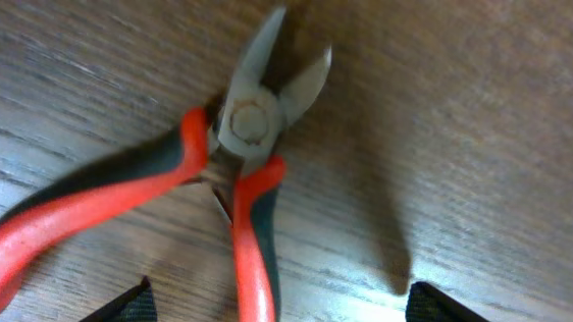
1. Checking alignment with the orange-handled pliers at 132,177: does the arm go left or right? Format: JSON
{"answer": "left"}
